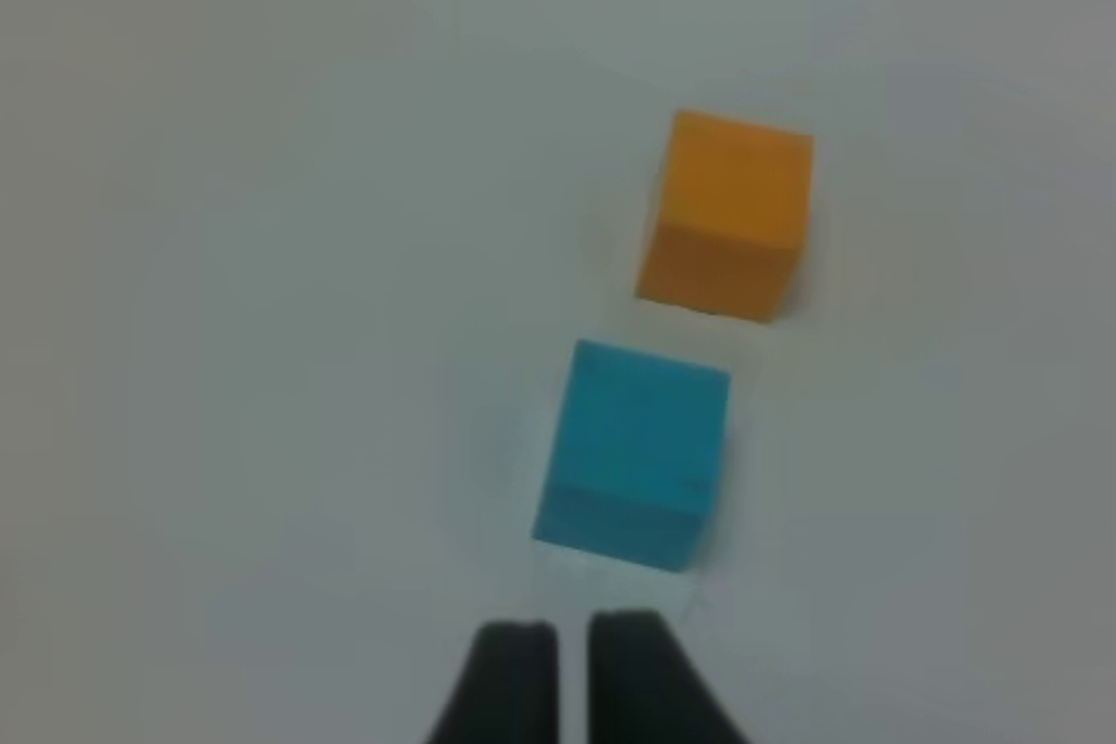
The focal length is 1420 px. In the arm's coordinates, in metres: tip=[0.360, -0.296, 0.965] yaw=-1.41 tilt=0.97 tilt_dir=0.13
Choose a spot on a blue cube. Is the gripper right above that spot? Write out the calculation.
Blue cube: pixel (631, 444)
Where the gripper would land: below the image
Offset right in the image ~ 0.036 m
Offset up in the image ~ 0.127 m
Image right, in the arm's axes = (cos(yaw), sin(yaw)) = (cos(-1.41), sin(-1.41)) = (0.160, -0.987)
Image up, in the arm's axes = (-sin(yaw), cos(yaw)) = (0.987, 0.160)
Move = offset right * image right + offset up * image up = 0.036 * (0.160, -0.987) + 0.127 * (0.987, 0.160) = (0.131, -0.015) m
Goal = tip + move = (0.360, -0.296) + (0.131, -0.015) = (0.491, -0.311) m
Length of the move = sqrt(0.131**2 + (-0.015)**2) = 0.132 m
Lined up (within 0.02 m)? 0.132 >= 0.02, so no
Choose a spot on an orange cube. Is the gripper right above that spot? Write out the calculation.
Orange cube: pixel (726, 214)
Where the gripper would land: below the image
Offset right in the image ~ 0.064 m
Offset up in the image ~ 0.196 m
Image right, in the arm's axes = (cos(yaw), sin(yaw)) = (cos(-1.41), sin(-1.41)) = (0.160, -0.987)
Image up, in the arm's axes = (-sin(yaw), cos(yaw)) = (0.987, 0.160)
Move = offset right * image right + offset up * image up = 0.064 * (0.160, -0.987) + 0.196 * (0.987, 0.160) = (0.204, -0.032) m
Goal = tip + move = (0.360, -0.296) + (0.204, -0.032) = (0.564, -0.328) m
Length of the move = sqrt(0.204**2 + (-0.032)**2) = 0.206 m
Lined up (within 0.02 m)? 0.206 >= 0.02, so no
